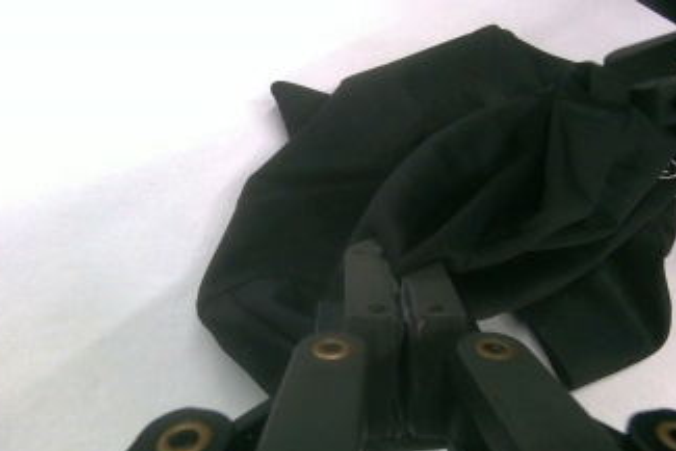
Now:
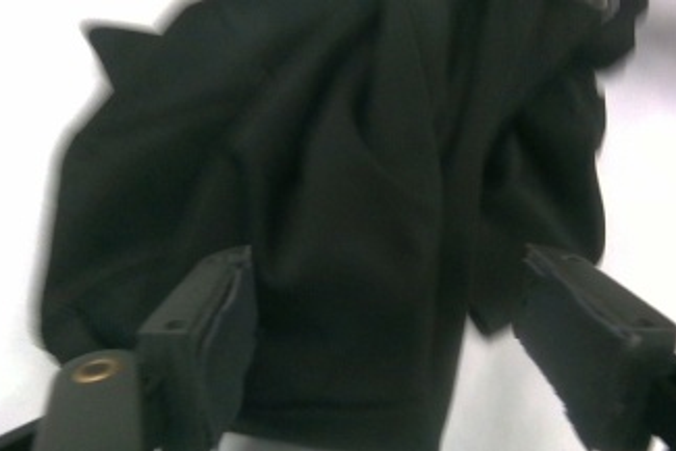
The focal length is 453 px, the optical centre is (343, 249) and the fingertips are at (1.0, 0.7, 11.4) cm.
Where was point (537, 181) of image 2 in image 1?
[617, 273]
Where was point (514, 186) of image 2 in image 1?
[599, 272]
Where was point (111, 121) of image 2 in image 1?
[283, 168]
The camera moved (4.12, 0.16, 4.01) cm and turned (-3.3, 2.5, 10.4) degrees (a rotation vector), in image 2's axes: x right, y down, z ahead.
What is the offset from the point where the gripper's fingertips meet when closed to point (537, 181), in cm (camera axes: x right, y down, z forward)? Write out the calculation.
In image 1: (617, 273)
Lens distortion: small
Without the rotation = (617, 273) rotated by (3.3, -2.5, -10.4) degrees = (589, 200)
Parallax in x = 589 - 537 = 52 px
Pixels from centre = 589 - 343 = 246 px
Depth = (focal length * move right - pixels from centre * move ahead) / parallax = (453 * 4.12 - 246 * 4.01) / 52 = (1866.36 - 986.46) / 52 = 879.9 / 52 = 16.9 cm
Right of the camera = (x - centre x) * depth / focal length = (537 - 343) * 16.9 / 453 = 7.2 cm
Down from the camera = (y - centre y) * depth / focal length = (181 - 249) * 16.9 / 453 = -2.5 cm
From the fingertips = (right, down, depth) - fingertips = (7.2, -2.5, 16.9) - (1.0, 0.7, 11.4) = (6.2, -3.2, 5.5) cm
Would closing now pinch that exact spot? no
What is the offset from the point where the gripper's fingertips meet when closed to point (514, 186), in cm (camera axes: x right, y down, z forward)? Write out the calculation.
In image 1: (599, 272)
Lens distortion: small
Without the rotation = (599, 272) rotated by (3.3, -2.5, -10.4) degrees = (572, 202)
Parallax in x = 572 - 514 = 58 px
Pixels from centre = 572 - 343 = 229 px
Depth = (focal length * move right - pixels from centre * move ahead) / parallax = (453 * 4.12 - 229 * 4.01) / 58 = (1866.36 - 918.29) / 58 = 948.07 / 58 = 16.3 cm
Right of the camera = (x - centre x) * depth / focal length = (514 - 343) * 16.3 / 453 = 6.2 cm
Down from the camera = (y - centre y) * depth / focal length = (186 - 249) * 16.3 / 453 = -2.3 cm
From the fingertips = (right, down, depth) - fingertips = (6.2, -2.3, 16.3) - (1.0, 0.7, 11.4) = (5.2, -3.0, 4.9) cm
Would closing now pinch that exact spot? no
